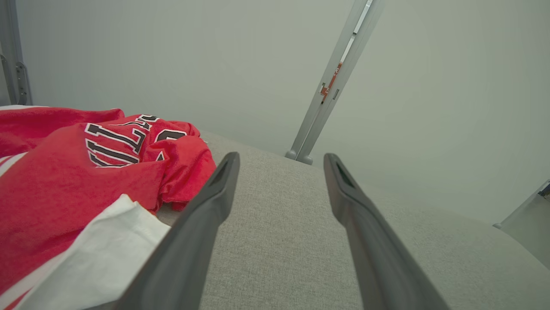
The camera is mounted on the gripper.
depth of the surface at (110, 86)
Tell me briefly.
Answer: The surface at (110, 86) is at a depth of 715 millimeters.
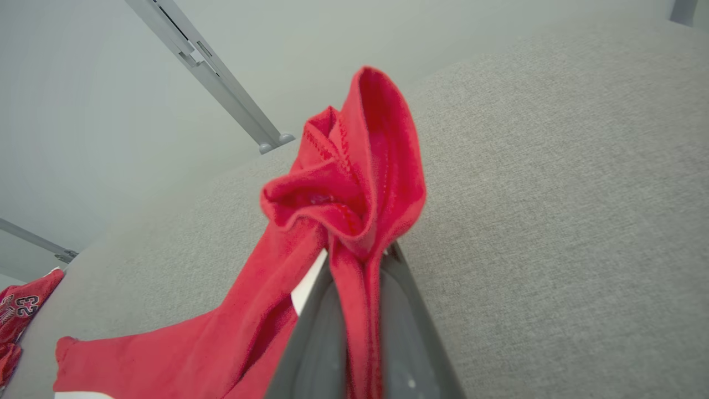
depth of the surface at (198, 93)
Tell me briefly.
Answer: The surface at (198, 93) is at a depth of 638 millimeters.
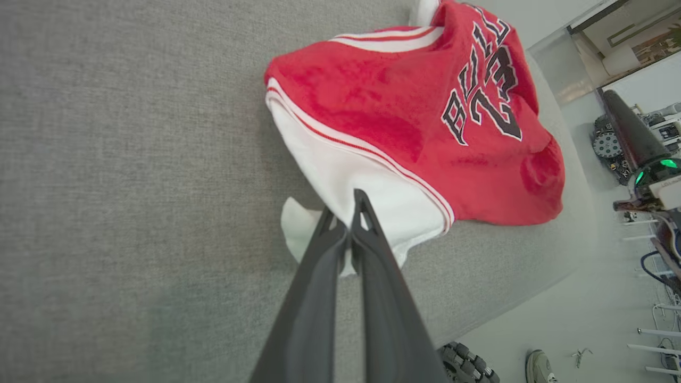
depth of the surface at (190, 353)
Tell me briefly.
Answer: The surface at (190, 353) is at a depth of 125 millimeters.
